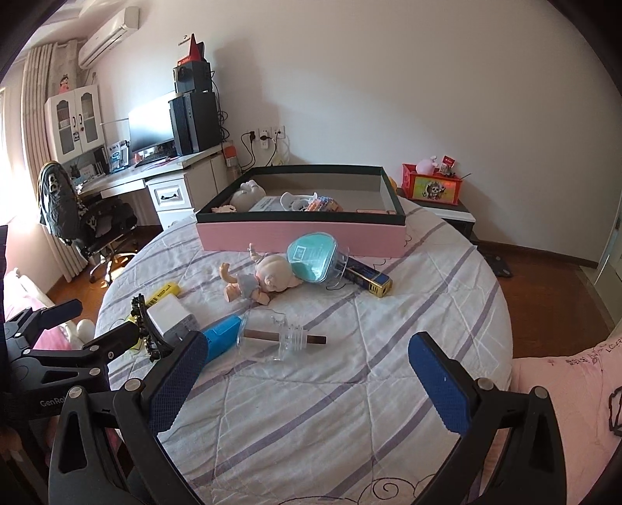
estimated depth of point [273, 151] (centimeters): 139
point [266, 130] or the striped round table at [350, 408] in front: striped round table at [350, 408]
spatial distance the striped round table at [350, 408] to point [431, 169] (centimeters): 135
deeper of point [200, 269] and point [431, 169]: point [431, 169]
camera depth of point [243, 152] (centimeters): 142
